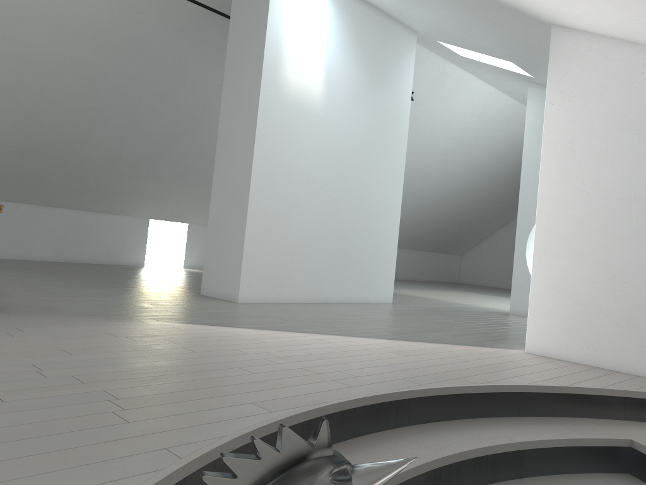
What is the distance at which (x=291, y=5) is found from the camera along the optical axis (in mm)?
6217

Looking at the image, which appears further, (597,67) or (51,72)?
(51,72)

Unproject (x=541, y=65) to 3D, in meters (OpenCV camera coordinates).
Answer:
(2.55, -1.86, 6.52)

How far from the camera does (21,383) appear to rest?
2.19 metres

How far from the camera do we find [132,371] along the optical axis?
2.55 m

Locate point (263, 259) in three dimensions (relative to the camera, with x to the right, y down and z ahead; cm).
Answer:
(-65, 37, 607)

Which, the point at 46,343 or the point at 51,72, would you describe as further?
the point at 51,72

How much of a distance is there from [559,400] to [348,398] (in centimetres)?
145

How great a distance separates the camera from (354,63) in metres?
7.00

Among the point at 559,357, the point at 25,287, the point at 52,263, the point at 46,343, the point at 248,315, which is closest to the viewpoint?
the point at 46,343

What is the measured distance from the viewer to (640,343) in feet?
12.5

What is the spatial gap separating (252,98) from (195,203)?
16.7 feet

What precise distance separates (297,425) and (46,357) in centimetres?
131

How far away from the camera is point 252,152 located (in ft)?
19.5

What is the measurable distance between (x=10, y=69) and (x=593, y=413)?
7.22 metres

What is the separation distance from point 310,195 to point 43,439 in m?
5.04

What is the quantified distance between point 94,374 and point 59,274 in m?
5.26

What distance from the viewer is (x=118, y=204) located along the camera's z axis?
9.93 meters

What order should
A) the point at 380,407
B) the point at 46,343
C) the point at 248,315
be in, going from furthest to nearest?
the point at 248,315, the point at 46,343, the point at 380,407

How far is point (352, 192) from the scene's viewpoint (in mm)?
7060

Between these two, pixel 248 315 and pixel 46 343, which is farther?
pixel 248 315

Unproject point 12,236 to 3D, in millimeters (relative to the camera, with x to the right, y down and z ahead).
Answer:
(-4966, 172, 8939)

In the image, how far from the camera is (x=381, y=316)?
235 inches
